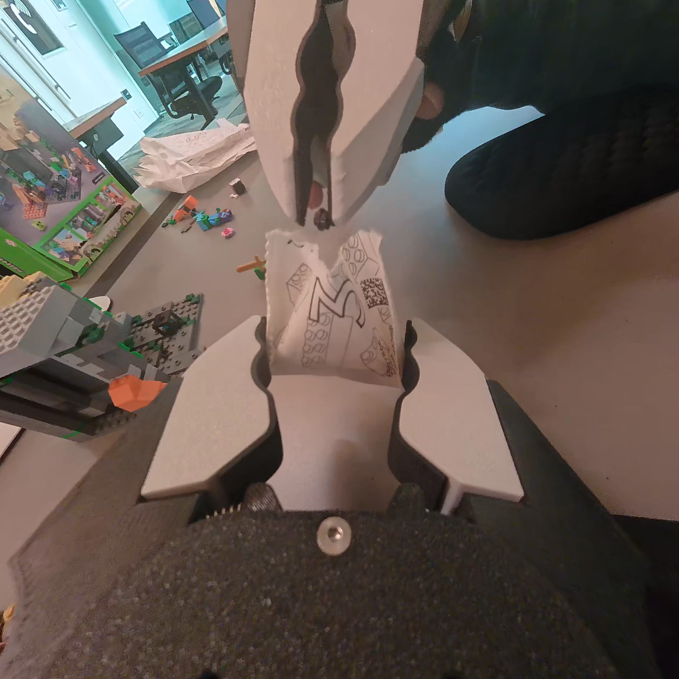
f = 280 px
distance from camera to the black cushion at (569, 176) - 199 millimeters
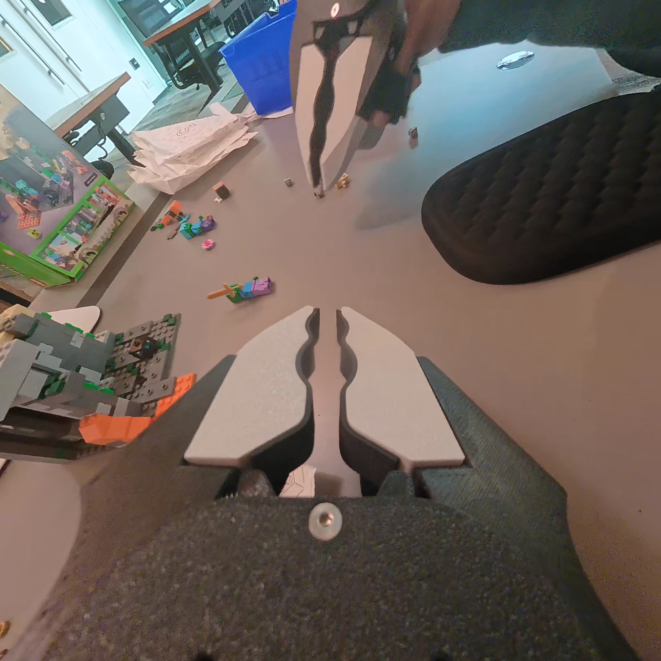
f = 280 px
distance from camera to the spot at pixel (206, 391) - 80 millimeters
